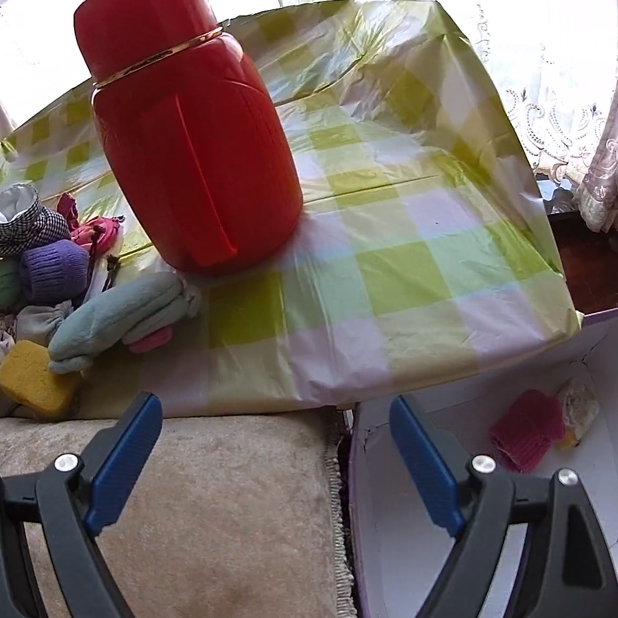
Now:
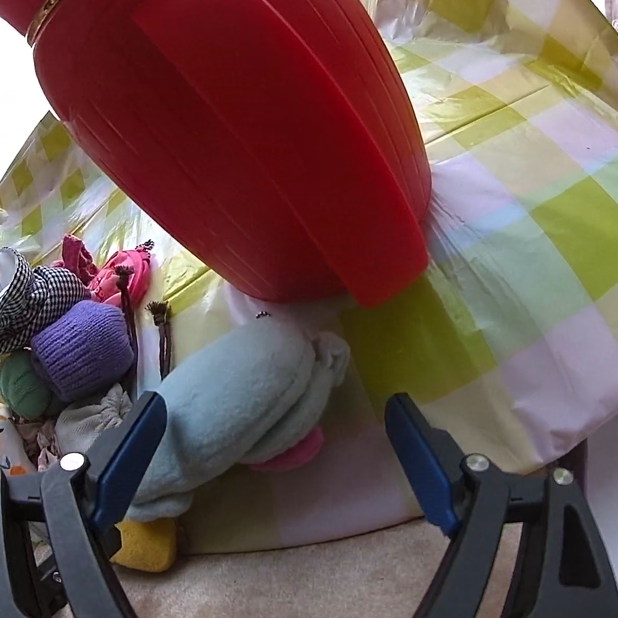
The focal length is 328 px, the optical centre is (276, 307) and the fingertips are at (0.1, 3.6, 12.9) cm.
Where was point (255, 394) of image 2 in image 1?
[141, 294]
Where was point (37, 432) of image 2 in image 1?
out of view
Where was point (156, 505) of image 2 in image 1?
[70, 360]
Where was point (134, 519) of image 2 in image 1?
[51, 370]
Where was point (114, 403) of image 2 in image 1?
[64, 310]
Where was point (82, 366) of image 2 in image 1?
[53, 278]
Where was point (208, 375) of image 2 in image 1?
[121, 288]
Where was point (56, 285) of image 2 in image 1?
[52, 222]
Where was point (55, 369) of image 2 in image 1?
[35, 273]
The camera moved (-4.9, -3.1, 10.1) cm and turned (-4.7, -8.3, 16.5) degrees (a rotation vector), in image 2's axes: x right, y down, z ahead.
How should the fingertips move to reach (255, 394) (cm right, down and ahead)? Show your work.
Same point in image 1: (141, 294)
Lens distortion: small
With the camera's turn undone = (141, 294) rotated by (4.7, 8.3, -16.5) degrees = (191, 299)
Shift in y = 299 - 394 = -95 px
Pixels from centre = 299 - 307 = -8 px
Depth = (focal length * move down - pixels from centre * move ahead) / shift = (328 * (-3.1) - (-8) * 10.1) / (-95) = (-1016.8 - (-80.8)) / (-95) = -936 / (-95) = 9.9 cm
Right of the camera = (x - centre x) * depth / focal length = (255 - 276) * 9.9 / 328 = -0.6 cm
Down from the camera = (y - centre y) * depth / focal length = (394 - 307) * 9.9 / 328 = 2.6 cm
From the fingertips = (right, down, depth) - fingertips = (-0.6, 2.6, 9.9) - (0.1, 3.6, 12.9) = (-0.7, -1.0, -3.0) cm
If I closed now, would that point be between the fingertips? maybe
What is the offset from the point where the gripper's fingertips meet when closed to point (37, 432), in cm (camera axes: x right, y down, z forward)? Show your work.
Same point in image 1: out of view, so can't triangulate
Estimated depth: about 19.3 cm
Right of the camera: about -18.8 cm
Down from the camera: about 9.8 cm
From the fingertips = (right, down, depth) - fingertips = (-18.8, 9.8, 19.3) - (0.1, 3.6, 12.9) = (-18.9, 6.2, 6.4) cm
If I closed now, would that point be between the fingertips? no
